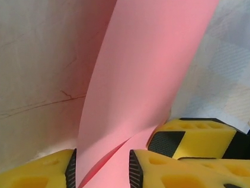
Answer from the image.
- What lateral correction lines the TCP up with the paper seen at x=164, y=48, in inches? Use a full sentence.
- The off-center distance of the paper seen at x=164, y=48 from the gripper centerline is 1.2 in to the right.
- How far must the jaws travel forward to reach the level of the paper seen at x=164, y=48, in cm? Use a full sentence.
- Depth-wise, along the approach, the paper seen at x=164, y=48 lies in front of the fingers by 4.4 cm.
